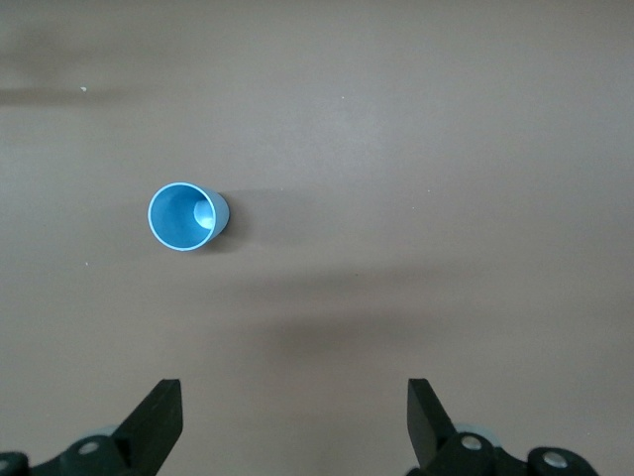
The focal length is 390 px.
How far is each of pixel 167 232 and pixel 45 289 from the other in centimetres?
25.8

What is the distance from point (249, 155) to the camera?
0.527m

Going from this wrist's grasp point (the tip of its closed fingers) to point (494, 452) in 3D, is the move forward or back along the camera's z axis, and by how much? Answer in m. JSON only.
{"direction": "back", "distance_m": 0.064}

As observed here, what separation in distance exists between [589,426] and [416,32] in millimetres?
615

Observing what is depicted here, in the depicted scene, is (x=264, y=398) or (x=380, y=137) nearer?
(x=380, y=137)

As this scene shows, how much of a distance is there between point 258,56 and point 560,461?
53.1 cm

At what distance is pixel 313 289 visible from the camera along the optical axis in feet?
1.805

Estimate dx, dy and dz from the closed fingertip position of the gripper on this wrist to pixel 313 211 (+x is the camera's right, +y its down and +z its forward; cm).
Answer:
(0.1, -10.5, 37.0)

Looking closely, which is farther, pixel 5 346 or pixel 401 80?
pixel 5 346

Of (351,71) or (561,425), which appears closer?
(351,71)

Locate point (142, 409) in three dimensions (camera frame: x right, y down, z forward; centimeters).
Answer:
(-5.9, 5.5, 12.5)

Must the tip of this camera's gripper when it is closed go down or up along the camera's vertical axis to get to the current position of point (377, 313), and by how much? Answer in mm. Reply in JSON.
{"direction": "down", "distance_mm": 40}

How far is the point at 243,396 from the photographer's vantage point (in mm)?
578

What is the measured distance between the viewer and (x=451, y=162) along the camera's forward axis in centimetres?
51.8

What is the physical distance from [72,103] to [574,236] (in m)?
0.716

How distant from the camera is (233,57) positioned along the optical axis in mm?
509

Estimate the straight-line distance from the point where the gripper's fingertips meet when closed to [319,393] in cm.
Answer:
44.0

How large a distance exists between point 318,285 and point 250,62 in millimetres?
316

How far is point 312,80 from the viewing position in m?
0.510

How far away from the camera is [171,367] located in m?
0.575

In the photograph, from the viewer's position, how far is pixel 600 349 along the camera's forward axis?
547mm

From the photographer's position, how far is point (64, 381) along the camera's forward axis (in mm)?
585

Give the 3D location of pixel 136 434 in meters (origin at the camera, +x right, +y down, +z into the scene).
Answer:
(-0.055, 0.058, 0.115)

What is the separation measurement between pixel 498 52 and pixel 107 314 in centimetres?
65.8

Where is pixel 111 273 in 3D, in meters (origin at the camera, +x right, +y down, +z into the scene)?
(-0.305, 0.045, 0.558)
